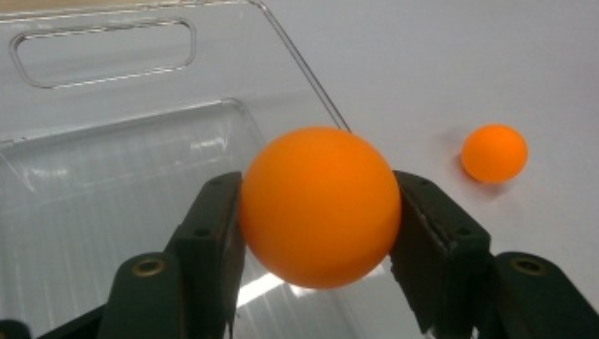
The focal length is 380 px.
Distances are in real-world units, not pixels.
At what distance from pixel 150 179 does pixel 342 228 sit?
17.1cm

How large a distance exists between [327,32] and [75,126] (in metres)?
0.215

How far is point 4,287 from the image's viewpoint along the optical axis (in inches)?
6.54

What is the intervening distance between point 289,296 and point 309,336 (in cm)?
2.2

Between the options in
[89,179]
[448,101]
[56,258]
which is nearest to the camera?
[56,258]

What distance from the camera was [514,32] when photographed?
410 mm

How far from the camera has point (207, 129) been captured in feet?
0.798

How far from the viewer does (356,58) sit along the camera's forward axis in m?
0.321

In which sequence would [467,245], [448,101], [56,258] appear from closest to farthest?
[467,245] → [56,258] → [448,101]

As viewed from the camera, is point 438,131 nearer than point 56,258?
No

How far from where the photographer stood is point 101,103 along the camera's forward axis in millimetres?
235

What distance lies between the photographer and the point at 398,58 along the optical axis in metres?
0.335

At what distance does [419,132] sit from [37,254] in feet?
0.840

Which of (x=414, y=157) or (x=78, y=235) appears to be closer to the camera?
(x=78, y=235)

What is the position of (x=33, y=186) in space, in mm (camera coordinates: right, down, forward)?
(-144, 9, 195)

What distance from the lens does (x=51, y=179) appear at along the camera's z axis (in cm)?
19.9

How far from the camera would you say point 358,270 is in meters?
0.076

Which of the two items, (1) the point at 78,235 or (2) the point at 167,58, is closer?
(1) the point at 78,235

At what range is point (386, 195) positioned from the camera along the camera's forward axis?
0.077 meters

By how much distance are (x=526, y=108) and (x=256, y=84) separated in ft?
0.783

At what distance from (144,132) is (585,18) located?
20.39 inches

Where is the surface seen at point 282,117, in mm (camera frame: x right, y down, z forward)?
(-12, -36, 264)

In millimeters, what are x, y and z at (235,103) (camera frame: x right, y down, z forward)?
(-45, -46, 260)
